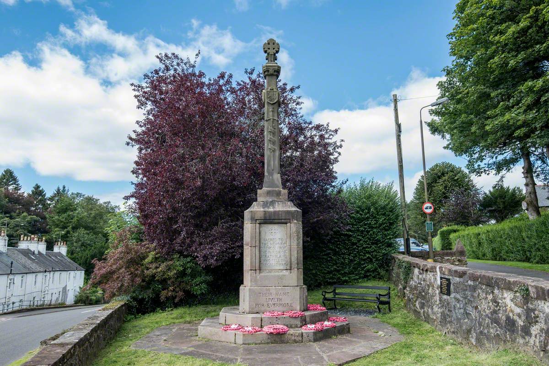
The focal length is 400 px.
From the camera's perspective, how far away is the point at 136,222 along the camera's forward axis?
1736cm

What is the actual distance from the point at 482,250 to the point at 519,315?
2438 cm

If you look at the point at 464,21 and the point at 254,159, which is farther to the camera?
the point at 464,21

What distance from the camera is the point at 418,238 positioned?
70500 mm

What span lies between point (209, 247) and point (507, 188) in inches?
1465

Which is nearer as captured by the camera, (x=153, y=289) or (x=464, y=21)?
(x=153, y=289)

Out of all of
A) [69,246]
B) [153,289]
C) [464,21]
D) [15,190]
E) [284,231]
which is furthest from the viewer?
[15,190]

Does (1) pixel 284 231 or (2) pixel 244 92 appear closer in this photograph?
(1) pixel 284 231

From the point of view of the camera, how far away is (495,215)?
39281 millimetres

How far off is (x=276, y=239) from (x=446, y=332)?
3958 mm

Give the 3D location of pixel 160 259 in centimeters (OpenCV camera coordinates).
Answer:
(-376, 253, 1305)

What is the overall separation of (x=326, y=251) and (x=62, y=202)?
63421 mm

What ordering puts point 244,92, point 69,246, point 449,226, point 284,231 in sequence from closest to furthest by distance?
point 284,231, point 244,92, point 449,226, point 69,246

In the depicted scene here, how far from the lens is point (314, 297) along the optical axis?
1409 cm

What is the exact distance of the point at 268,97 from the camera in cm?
969

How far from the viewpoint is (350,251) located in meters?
16.0

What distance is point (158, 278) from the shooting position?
12484 mm

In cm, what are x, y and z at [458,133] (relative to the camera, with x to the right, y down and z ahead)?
(945, -256, 2033)

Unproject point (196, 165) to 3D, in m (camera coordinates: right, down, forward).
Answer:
(-2.39, -0.53, 12.15)

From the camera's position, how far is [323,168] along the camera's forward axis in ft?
46.7

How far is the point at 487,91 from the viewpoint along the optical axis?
17.7 meters

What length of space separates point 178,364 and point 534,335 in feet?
16.6

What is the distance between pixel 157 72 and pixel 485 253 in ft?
78.1
